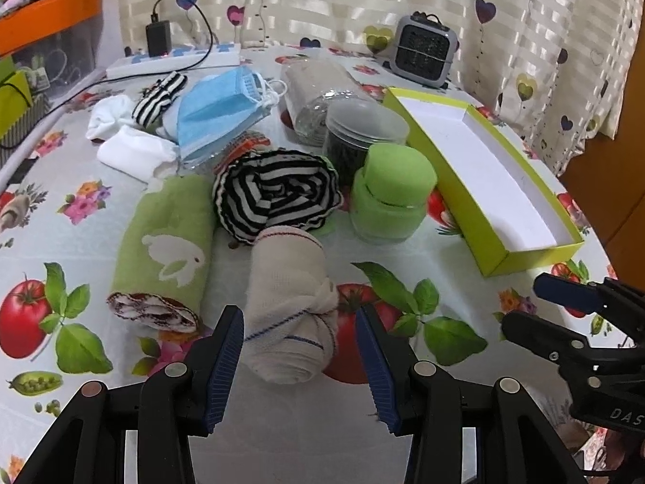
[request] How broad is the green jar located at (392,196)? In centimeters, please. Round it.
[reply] My estimate is 5 centimeters.
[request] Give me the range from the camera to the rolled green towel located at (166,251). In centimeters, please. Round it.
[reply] Somewhere near 16 centimeters.
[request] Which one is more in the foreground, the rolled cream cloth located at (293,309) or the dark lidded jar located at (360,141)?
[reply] Looks like the rolled cream cloth.
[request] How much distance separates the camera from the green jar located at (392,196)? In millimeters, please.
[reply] Its depth is about 180 millimeters.
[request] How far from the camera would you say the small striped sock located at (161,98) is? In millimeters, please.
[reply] 238 millimeters, roughly.
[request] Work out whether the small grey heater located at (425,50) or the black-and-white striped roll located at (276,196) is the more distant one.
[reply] The small grey heater, I'd say.
